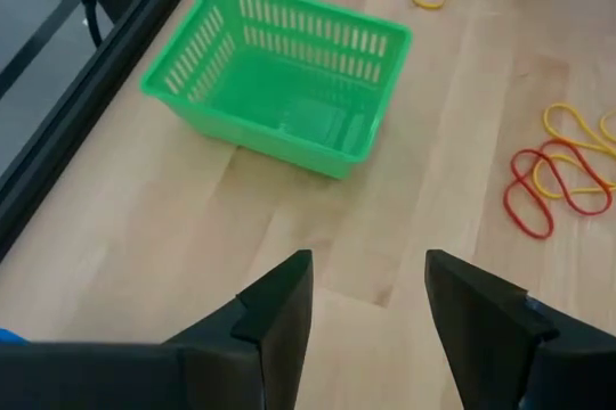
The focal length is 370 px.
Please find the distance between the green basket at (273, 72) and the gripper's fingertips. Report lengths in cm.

About 24.1 centimetres.

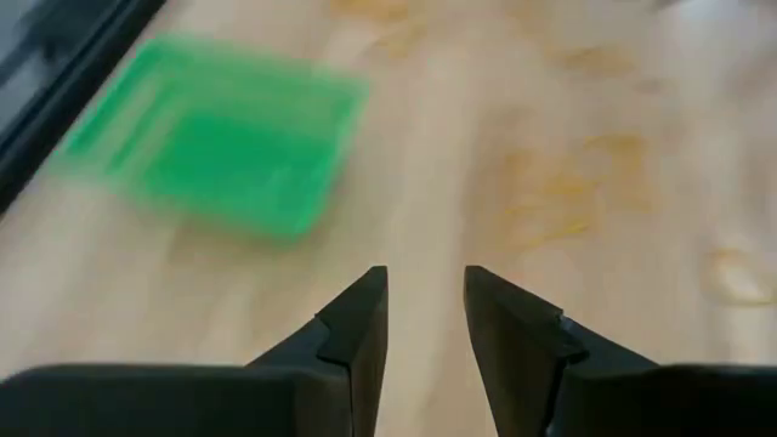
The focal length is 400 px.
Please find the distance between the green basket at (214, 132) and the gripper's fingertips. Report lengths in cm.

About 25.4 centimetres.

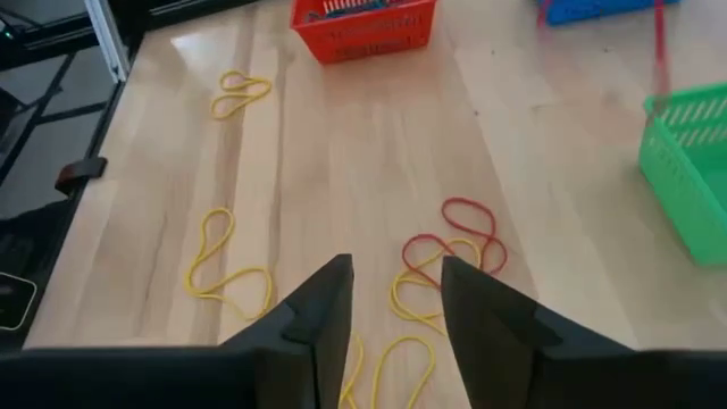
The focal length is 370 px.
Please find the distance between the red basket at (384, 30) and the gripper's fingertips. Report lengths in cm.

About 33.3 centimetres.

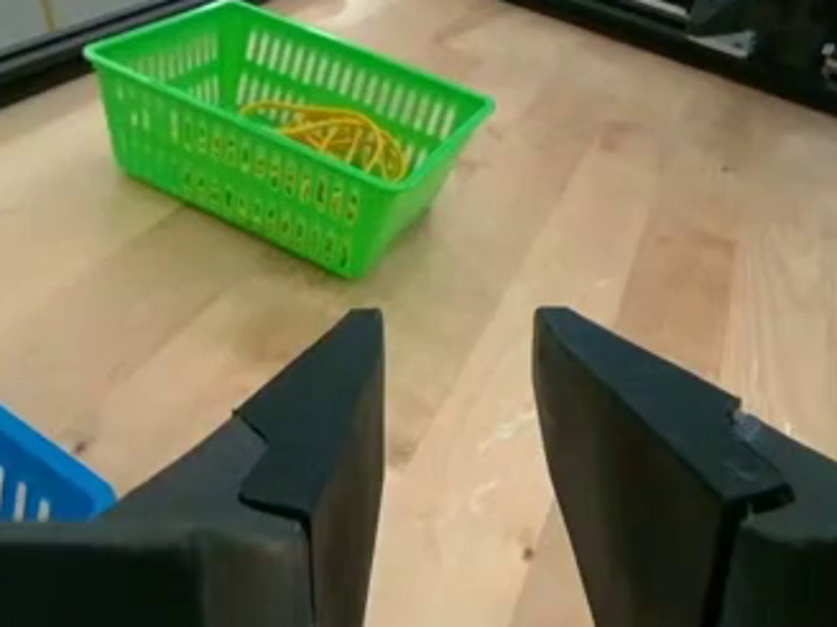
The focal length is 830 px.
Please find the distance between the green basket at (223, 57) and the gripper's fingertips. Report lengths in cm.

About 34.3 centimetres.

